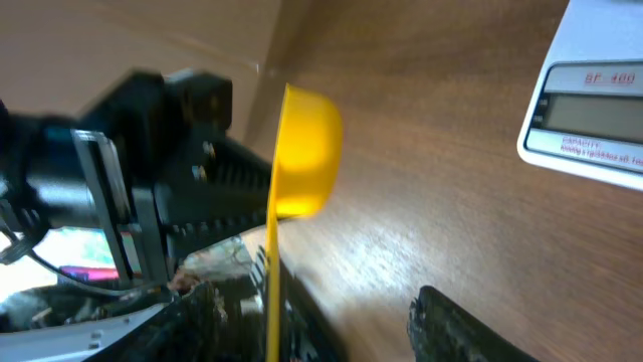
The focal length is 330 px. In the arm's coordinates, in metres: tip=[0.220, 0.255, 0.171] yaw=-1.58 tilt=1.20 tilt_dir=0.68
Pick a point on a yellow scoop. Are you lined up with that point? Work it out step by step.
Yellow scoop: at (308, 139)
Going straight down, the gripper lands at: (591, 305)
Offset right in the image ≈ -0.025 m
Offset up in the image ≈ 0.068 m
Image right, in the arm's axes = (cos(yaw), sin(yaw)) = (cos(-1.58), sin(-1.58)) = (-0.009, -1.000)
Image up, in the arm's axes = (-sin(yaw), cos(yaw)) = (1.000, -0.009)
Move = offset right × image right + offset up × image up = -0.025 × (-0.009, -1.000) + 0.068 × (1.000, -0.009) = (0.068, 0.024) m
Target = tip + move = (0.220, 0.255) + (0.068, 0.024) = (0.288, 0.279) m
Distance to move = √(0.068² + 0.024²) = 0.072 m
Lined up (within 0.02 m)? 0.072 ≥ 0.02, so no
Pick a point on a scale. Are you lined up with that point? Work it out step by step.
Scale: at (581, 132)
Going straight down, the gripper lands at: (591, 305)
Offset right in the image ≈ 0.026 m, ignoring height (the point only appears left of the landing spot because of the viewpoint)
Offset up in the image ≈ 0.095 m
Image right, in the arm's axes = (cos(yaw), sin(yaw)) = (cos(-1.58), sin(-1.58)) = (-0.009, -1.000)
Image up, in the arm's axes = (-sin(yaw), cos(yaw)) = (1.000, -0.009)
Move = offset right × image right + offset up × image up = 0.026 × (-0.009, -1.000) + 0.095 × (1.000, -0.009) = (0.095, -0.027) m
Target = tip + move = (0.220, 0.255) + (0.095, -0.027) = (0.315, 0.228) m
Distance to move = √(0.095² + (-0.027)²) = 0.099 m
Lined up (within 0.02 m)? 0.099 ≥ 0.02, so no
